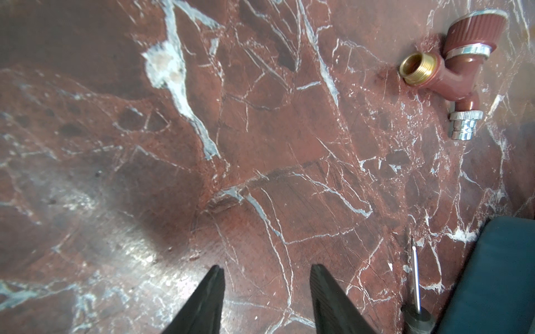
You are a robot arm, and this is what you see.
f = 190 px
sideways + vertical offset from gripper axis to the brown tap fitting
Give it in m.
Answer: right by 0.162 meters / up by 0.079 meters
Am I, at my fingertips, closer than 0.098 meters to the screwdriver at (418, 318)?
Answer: no
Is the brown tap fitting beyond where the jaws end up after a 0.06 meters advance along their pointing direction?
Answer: yes
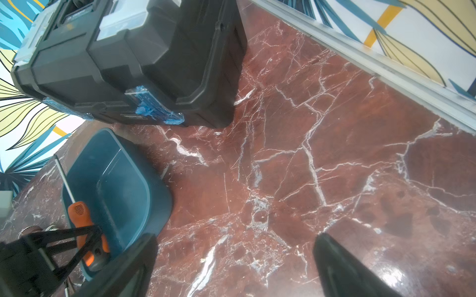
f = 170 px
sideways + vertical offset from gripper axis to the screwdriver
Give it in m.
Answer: left by 0.208 meters / down by 0.164 meters
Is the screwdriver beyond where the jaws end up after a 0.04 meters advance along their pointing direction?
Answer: yes
